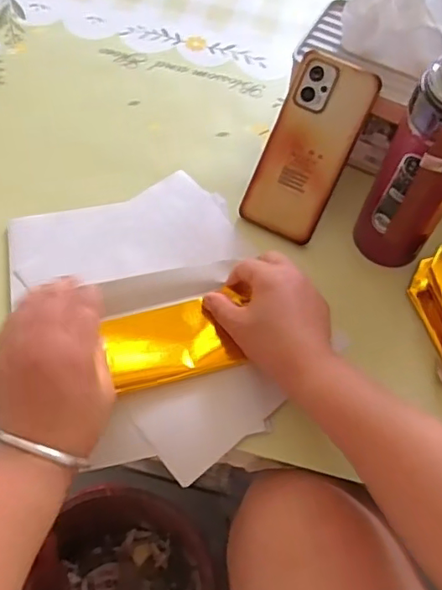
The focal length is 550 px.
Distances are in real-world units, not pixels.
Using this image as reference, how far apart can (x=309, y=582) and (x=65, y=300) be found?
26.6cm

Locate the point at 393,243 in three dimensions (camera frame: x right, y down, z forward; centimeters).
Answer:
(15.0, -4.4, 47.3)

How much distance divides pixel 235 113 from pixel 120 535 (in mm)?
557

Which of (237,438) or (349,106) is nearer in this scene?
(237,438)

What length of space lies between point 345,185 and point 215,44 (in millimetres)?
256

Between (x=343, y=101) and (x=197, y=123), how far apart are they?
0.584 feet

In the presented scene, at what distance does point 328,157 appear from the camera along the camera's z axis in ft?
1.648

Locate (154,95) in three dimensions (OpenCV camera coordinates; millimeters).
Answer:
(-74, -225, 622)

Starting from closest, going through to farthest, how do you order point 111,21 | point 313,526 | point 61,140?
point 313,526, point 61,140, point 111,21

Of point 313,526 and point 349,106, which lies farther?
point 349,106

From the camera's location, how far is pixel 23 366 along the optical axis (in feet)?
1.219

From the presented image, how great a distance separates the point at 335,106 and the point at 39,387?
0.343 metres

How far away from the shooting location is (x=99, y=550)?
2.365 ft

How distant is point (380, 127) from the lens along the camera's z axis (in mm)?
517

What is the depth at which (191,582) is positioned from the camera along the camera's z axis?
2.380 feet

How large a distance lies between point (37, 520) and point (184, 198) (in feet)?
1.036

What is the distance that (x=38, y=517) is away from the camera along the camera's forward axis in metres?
0.352

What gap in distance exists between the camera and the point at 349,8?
1.655 ft

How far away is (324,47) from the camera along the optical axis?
1.715 ft

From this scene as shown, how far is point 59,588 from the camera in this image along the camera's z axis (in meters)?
0.643

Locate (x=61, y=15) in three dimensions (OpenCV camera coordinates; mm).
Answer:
(-191, -337, 671)

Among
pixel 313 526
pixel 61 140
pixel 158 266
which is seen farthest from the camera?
pixel 61 140

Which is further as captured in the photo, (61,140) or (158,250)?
(61,140)
